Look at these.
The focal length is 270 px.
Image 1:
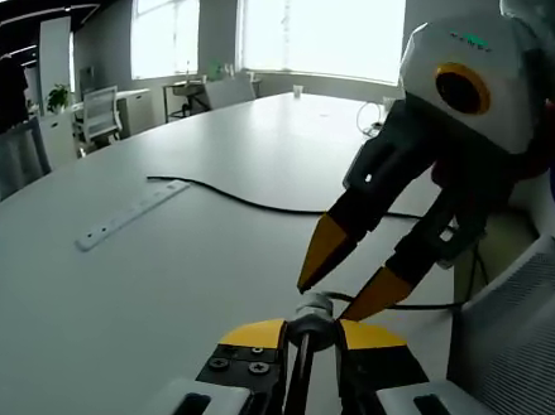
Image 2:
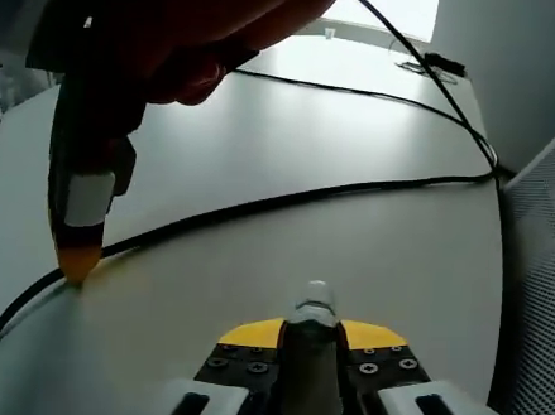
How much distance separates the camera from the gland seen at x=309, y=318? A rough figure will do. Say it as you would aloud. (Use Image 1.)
eleven centimetres
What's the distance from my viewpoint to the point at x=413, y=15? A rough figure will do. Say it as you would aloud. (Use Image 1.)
one hundred fifty-six centimetres
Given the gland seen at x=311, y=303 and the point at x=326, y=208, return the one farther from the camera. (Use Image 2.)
the point at x=326, y=208
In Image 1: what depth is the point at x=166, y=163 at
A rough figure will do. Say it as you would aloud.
seventy-four centimetres
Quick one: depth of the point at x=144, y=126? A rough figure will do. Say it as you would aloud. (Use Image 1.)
three hundred twenty-seven centimetres
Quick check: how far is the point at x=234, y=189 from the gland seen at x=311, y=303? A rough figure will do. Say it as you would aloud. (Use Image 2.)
eleven centimetres
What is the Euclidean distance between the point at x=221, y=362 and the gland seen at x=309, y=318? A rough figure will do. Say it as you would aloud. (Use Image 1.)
five centimetres
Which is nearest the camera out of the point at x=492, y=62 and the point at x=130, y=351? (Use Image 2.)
the point at x=130, y=351
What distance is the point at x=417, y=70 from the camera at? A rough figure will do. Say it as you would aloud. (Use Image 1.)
ten centimetres
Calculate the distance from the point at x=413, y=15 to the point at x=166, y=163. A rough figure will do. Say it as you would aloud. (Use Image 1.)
two hundred eighteen centimetres
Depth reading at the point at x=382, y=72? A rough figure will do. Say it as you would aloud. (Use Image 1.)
two hundred three centimetres
